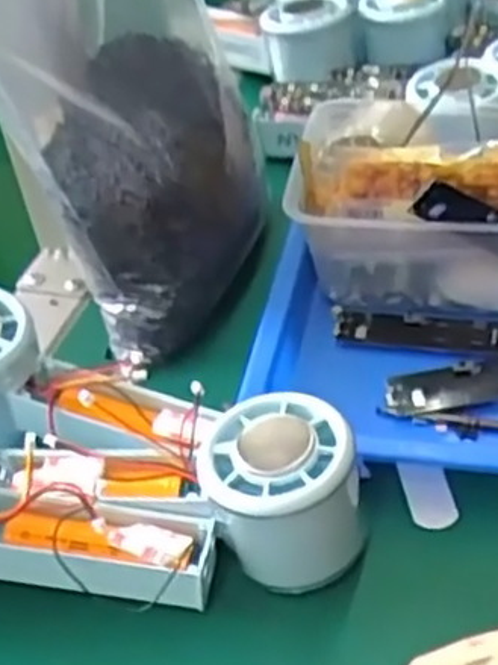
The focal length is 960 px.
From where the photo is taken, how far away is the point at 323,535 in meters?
0.377

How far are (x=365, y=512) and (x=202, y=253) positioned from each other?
0.151 metres

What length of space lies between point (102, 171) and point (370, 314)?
0.483 ft

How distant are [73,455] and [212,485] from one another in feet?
0.234

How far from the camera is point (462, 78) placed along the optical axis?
528 mm

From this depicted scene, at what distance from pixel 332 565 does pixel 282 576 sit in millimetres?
20

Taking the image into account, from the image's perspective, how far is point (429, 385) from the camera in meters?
0.435

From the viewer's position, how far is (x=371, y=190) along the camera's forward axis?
44.6 centimetres

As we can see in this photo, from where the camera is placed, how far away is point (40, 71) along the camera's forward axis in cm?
41.5

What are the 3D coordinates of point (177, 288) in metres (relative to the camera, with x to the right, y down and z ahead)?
(-0.033, -0.020, 0.458)

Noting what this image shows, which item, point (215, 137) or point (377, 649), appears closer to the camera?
point (377, 649)

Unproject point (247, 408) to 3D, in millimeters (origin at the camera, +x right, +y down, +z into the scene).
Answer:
(0, 29, 370)

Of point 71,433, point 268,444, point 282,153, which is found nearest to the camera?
point 268,444

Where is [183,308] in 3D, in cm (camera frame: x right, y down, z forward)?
(-3.1, -1.1, 46.2)

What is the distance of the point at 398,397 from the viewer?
43.3cm

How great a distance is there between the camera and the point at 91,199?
17.03 inches

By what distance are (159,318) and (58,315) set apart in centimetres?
8.0

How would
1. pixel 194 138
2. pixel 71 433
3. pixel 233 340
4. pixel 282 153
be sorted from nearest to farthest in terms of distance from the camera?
pixel 71 433 < pixel 194 138 < pixel 233 340 < pixel 282 153

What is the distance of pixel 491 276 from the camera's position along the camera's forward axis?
1.501 feet

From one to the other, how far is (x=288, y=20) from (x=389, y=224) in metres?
0.226

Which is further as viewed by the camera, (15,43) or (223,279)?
(223,279)

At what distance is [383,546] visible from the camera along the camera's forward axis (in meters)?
0.384

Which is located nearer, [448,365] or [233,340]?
[448,365]
